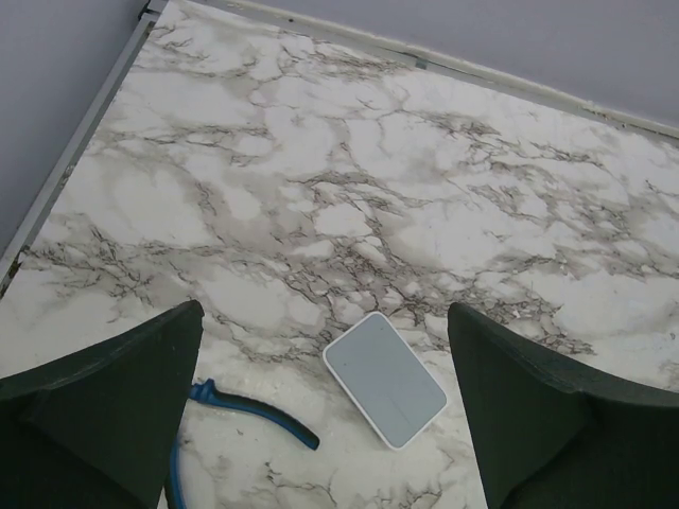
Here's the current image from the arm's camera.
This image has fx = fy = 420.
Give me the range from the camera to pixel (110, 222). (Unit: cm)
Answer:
Maybe 38.4 cm.
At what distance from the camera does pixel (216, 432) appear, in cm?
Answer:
It's 33.3 cm away.
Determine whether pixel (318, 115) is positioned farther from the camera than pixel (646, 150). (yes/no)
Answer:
no
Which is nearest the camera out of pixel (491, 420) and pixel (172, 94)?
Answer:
Pixel (491, 420).
